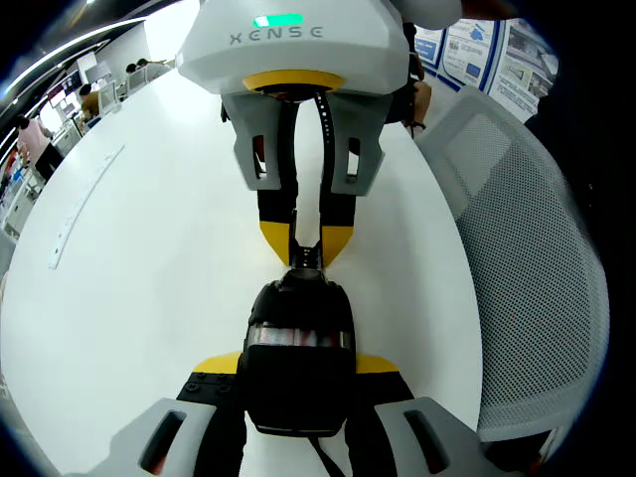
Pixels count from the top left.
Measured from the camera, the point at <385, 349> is 145 mm away.
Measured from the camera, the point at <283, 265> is 177 mm away.
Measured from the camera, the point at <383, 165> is 248 mm away.
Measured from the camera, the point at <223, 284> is 167 mm away.
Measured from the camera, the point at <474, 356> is 136 mm away.
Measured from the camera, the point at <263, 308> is 76 mm away.
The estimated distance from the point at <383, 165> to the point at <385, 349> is 218 mm.
